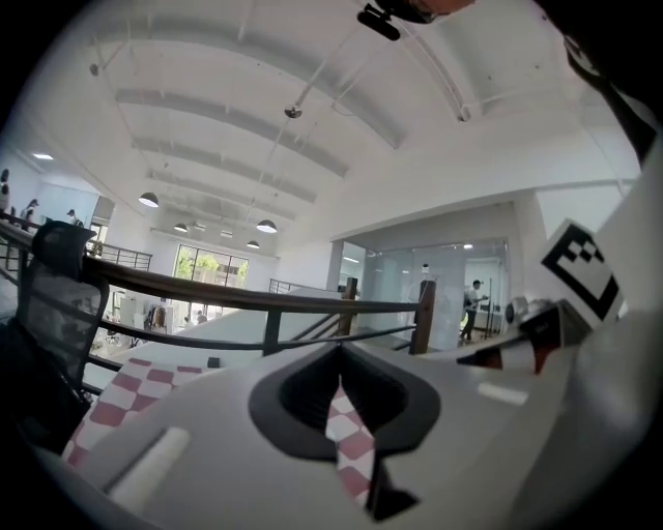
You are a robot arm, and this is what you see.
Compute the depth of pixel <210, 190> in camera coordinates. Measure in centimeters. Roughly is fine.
341 cm
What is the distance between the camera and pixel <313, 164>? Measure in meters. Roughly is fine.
2.93 m
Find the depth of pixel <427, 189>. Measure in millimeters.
1691 mm
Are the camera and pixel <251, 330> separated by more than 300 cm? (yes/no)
no
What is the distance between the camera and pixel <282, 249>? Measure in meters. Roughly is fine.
5.55 m
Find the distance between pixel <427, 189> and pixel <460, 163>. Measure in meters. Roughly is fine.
0.53 m
